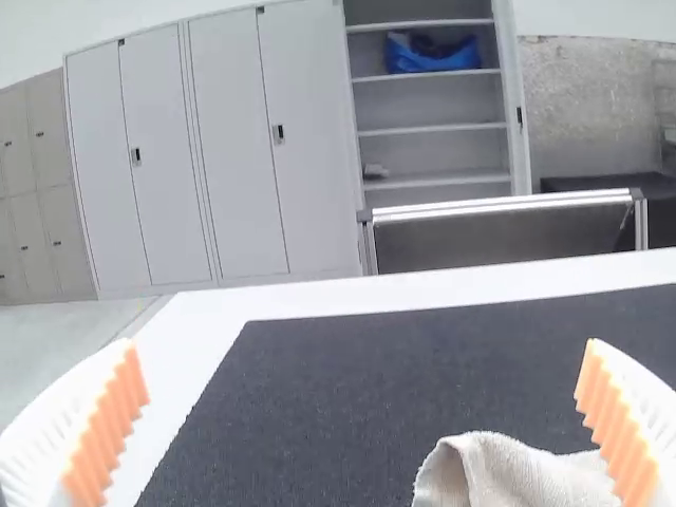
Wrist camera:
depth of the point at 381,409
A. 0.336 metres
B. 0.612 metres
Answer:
B
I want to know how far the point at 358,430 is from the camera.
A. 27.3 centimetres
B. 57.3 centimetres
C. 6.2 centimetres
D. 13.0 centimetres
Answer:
B
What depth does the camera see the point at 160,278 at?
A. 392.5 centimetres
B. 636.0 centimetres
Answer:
A
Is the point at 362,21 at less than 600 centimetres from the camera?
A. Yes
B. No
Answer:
A
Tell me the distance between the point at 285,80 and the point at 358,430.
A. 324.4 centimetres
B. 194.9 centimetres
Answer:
A
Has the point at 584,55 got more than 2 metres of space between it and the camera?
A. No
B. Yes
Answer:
B
